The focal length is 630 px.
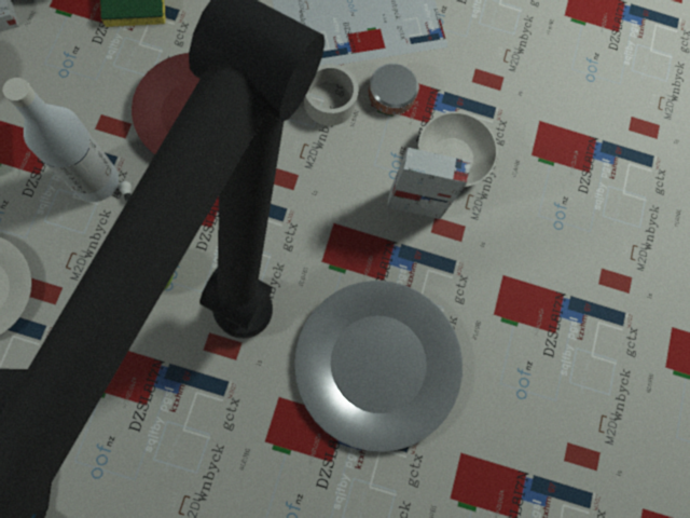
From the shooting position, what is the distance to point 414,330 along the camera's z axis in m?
1.009

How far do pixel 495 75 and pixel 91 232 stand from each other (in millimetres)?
753

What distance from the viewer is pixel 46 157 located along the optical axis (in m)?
0.845

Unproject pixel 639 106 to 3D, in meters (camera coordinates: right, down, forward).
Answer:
(0.539, -0.279, 1.144)

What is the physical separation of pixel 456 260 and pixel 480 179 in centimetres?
14.0

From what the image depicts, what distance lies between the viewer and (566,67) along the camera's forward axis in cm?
115.1

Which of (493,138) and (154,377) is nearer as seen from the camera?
(154,377)

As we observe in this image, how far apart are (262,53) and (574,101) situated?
85.8 centimetres

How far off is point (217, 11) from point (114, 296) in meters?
0.209

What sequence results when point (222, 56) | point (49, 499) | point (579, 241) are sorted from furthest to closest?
point (579, 241) > point (49, 499) > point (222, 56)

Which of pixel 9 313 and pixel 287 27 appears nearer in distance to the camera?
pixel 287 27

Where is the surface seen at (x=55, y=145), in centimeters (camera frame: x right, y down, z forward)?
(-38.4, -15.1, 83.2)

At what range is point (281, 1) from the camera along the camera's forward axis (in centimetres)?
113.9

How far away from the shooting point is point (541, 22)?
46.08 inches

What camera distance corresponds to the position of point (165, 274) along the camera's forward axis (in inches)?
17.55

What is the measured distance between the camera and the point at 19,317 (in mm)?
973

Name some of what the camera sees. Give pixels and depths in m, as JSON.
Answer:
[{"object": "box", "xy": [427, 182], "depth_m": 0.923}, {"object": "plate", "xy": [378, 366], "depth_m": 0.992}, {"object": "can", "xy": [392, 89], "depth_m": 1.075}]

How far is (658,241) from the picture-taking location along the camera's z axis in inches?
42.65
